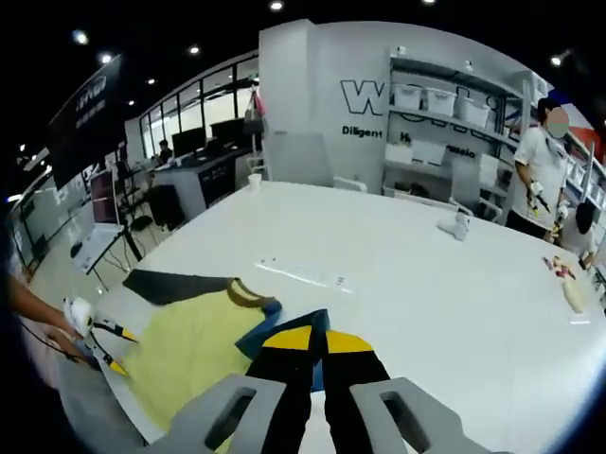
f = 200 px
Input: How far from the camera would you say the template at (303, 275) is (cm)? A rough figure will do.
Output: 51 centimeters or so.
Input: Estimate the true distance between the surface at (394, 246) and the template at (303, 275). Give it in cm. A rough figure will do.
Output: It's about 31 centimeters.
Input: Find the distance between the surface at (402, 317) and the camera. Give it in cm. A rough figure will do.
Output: 39 centimeters or so.
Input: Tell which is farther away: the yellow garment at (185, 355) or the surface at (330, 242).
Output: That would be the surface at (330, 242).
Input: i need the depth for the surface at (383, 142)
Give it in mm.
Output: Estimated at 2176 millimeters.
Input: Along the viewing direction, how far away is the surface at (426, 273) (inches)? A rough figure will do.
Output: Somewhere near 20 inches.
